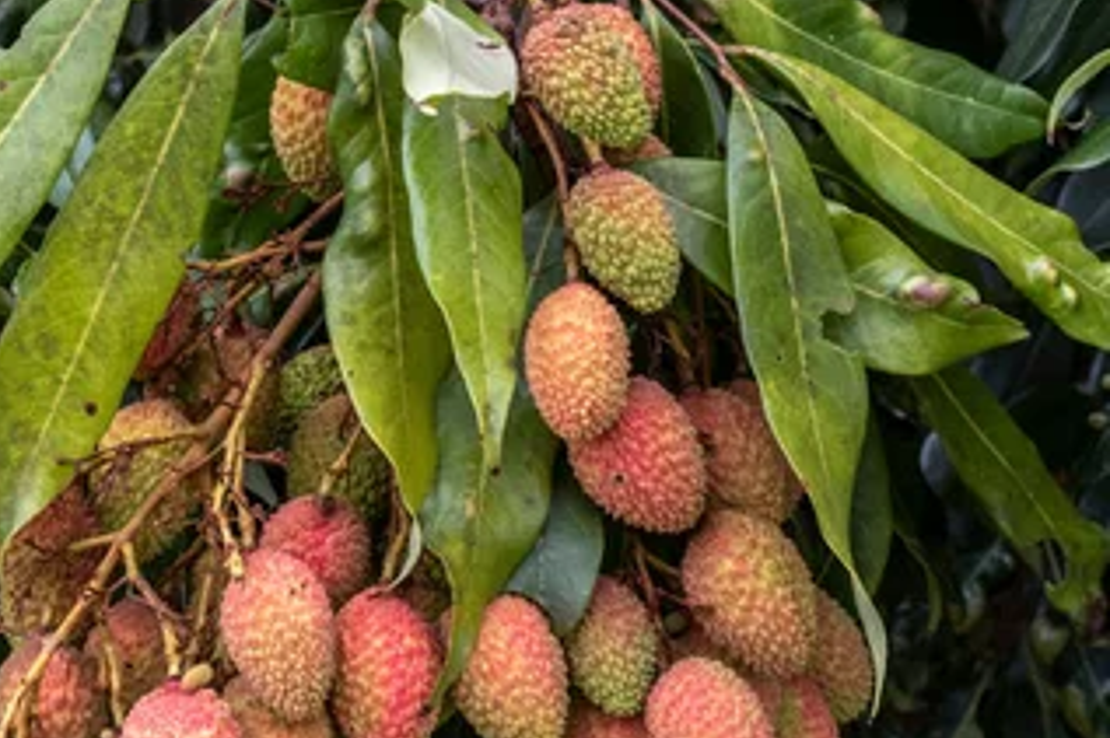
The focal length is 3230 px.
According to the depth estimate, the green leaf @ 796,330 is 56.3cm from the camera.
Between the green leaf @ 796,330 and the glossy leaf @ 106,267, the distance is 12.0cm.
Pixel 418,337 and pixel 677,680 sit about 7.5cm from each other.
